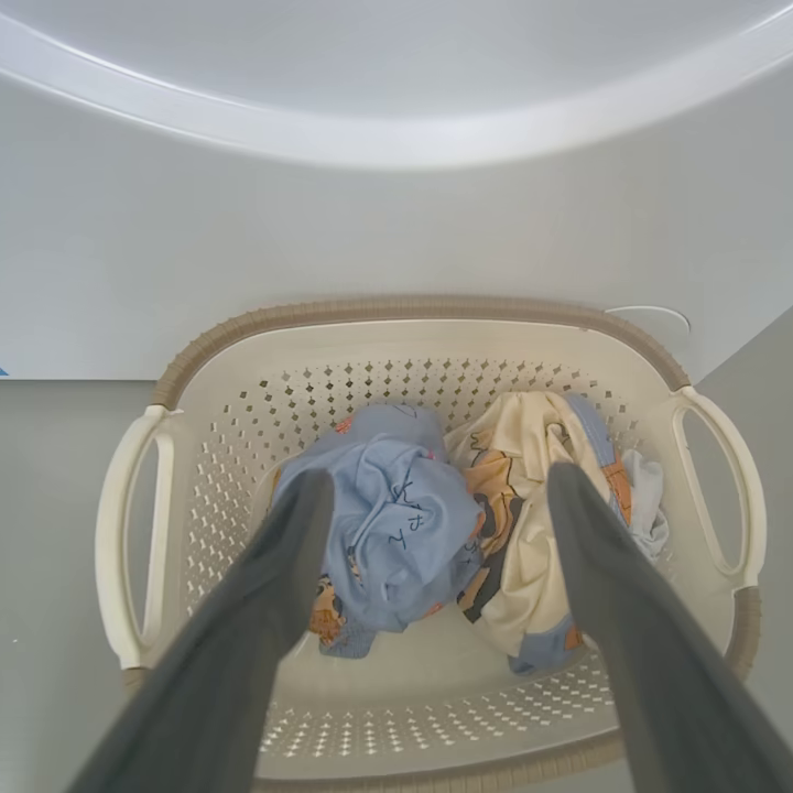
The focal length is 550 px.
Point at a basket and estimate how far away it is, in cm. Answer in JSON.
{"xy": [410, 719], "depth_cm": 28.8}
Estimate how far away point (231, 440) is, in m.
0.311
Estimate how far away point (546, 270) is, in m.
0.300
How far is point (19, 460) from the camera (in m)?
0.352
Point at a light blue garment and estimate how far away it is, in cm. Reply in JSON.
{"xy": [400, 568], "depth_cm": 27.1}
